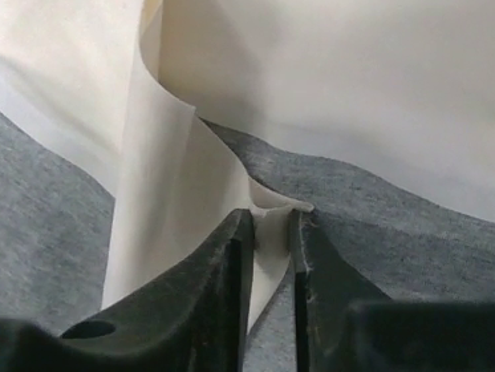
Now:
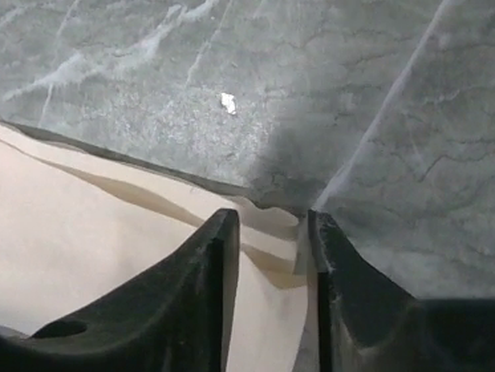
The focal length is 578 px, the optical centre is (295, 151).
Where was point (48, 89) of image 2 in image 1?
out of view
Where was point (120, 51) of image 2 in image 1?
out of view
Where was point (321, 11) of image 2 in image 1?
out of view
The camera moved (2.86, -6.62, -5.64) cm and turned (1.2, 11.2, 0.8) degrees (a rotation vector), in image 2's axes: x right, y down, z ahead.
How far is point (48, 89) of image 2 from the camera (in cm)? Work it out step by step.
Match in image 1: out of view, so can't triangulate
Depth ≈ 16.0 cm
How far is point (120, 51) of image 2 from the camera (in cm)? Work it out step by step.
Match in image 1: out of view, so can't triangulate
Depth ≈ 14.9 cm
